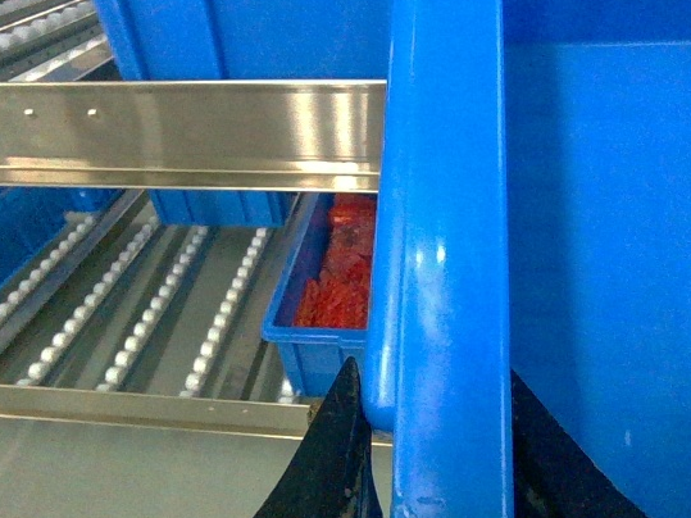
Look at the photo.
- Give me the range from the camera to the spot at [98, 223]. (Unit: mm) Answer in a sentence.
- The picture puts the spot at [98, 223] at a depth of 1253 mm.
- In this picture, how far from the camera is the spot at [564, 448] (mm)? Answer in a sentence.
- The camera sees the spot at [564, 448] at a depth of 70 mm.
- Any idea how far the spot at [351, 67] is from the spot at [98, 223] (mm)? Answer in a sentence.
- Measured point to point, the spot at [351, 67] and the spot at [98, 223] are 1021 mm apart.
- What distance separates the spot at [333, 392] from the camera (mm)? Answer in a sentence.
- Relative to the camera, the spot at [333, 392] sits at a depth of 84 mm.
- The spot at [351, 67] further away than the spot at [218, 385]?
- no
- What is the distance between the camera and the spot at [46, 399] (mm)? Answer in a sentence.
- The spot at [46, 399] lies at roughly 925 mm from the camera.
